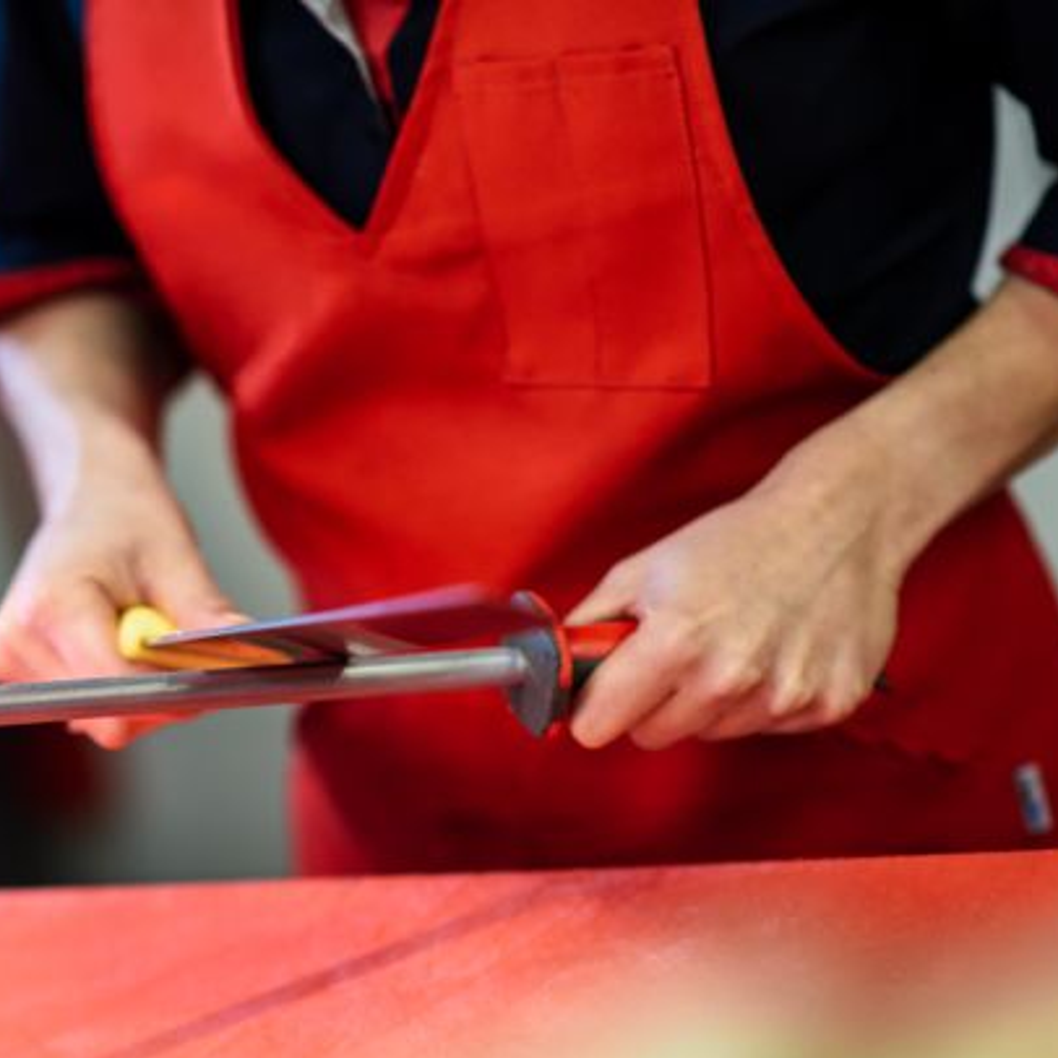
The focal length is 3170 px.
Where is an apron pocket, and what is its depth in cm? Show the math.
Location: (590, 217)
Edges: (553, 58), (631, 386)
Apparent size = √((631 - 553)² + (386 - 58)²) = 337 px
Physical size ≈ 12.2 cm
Depth = focal length × physical size / apparent size = 3170 × 12.2 / 337 = 114.8 cm
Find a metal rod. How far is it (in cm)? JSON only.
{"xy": [84, 702], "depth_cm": 106.6}
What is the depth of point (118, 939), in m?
1.167
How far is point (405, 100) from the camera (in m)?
1.169
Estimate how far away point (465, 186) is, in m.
1.154
